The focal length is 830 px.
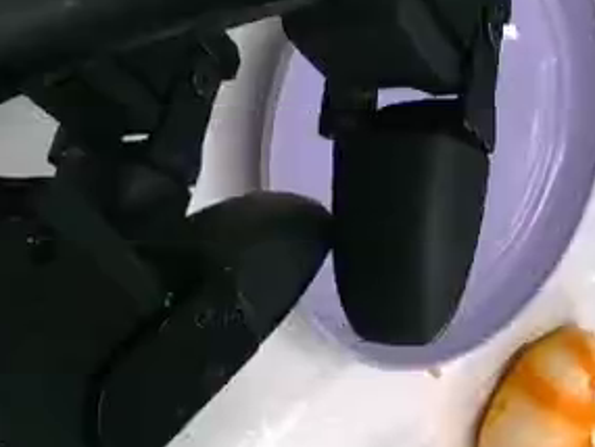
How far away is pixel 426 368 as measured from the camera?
1.160ft

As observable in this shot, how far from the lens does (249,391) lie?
0.329 metres

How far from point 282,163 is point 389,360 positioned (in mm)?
105

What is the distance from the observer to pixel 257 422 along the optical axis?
336 millimetres

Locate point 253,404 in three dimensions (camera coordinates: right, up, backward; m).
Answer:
(-0.017, -0.071, -0.332)

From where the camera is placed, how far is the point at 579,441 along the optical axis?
1.339 ft

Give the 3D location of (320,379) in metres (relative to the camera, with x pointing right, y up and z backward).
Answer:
(0.010, -0.065, -0.351)

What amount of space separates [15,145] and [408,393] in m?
0.217

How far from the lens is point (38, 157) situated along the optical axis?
257mm

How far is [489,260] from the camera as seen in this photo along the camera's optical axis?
38.3cm

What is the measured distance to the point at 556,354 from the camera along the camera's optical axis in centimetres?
42.4

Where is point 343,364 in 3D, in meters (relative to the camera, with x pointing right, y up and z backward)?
(0.020, -0.060, -0.357)

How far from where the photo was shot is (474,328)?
37.2cm

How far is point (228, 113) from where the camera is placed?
0.288m
